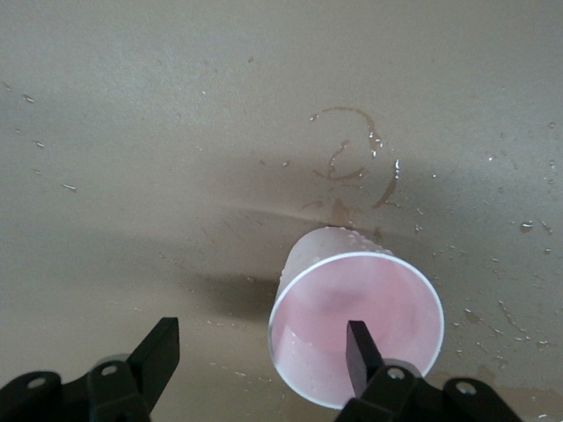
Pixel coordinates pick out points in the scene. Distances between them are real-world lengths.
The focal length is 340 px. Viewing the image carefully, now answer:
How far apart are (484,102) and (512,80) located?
0.80 inches

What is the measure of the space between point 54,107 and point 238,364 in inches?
8.10

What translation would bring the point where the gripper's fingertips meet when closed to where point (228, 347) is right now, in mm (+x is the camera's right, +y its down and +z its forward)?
(-29, 32, 77)

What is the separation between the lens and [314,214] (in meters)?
0.221

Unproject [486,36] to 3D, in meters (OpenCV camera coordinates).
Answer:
(0.119, -0.106, 0.200)

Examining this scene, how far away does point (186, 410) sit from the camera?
251 millimetres

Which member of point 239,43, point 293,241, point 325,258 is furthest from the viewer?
point 293,241

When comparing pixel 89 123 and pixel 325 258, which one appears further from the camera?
pixel 89 123

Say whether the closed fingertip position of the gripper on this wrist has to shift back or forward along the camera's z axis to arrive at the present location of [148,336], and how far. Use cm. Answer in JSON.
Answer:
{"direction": "back", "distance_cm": 3.1}

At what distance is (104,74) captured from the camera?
0.655ft

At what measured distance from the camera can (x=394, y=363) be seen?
13.7cm

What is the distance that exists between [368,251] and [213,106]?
0.128 m

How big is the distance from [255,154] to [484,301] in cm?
18.8

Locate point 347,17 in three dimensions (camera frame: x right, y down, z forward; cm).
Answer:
(3.6, -11.5, 19.6)

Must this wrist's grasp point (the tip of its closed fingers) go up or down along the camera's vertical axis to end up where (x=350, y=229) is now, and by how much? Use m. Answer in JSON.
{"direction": "up", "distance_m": 0.053}

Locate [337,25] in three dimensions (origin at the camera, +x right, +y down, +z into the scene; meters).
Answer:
(0.031, -0.110, 0.197)

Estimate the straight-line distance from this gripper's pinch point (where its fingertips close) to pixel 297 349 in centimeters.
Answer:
2.2

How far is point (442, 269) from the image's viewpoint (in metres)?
0.231

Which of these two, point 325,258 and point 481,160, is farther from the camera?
point 481,160

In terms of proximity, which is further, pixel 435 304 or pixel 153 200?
pixel 153 200

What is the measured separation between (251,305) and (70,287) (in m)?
0.122

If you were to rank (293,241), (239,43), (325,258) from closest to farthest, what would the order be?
1. (325,258)
2. (239,43)
3. (293,241)

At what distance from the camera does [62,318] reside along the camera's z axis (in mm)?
233

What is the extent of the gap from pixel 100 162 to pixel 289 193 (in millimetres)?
119

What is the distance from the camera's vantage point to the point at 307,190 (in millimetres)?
218

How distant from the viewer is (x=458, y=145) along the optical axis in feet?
0.701

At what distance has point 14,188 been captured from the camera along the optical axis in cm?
21.3
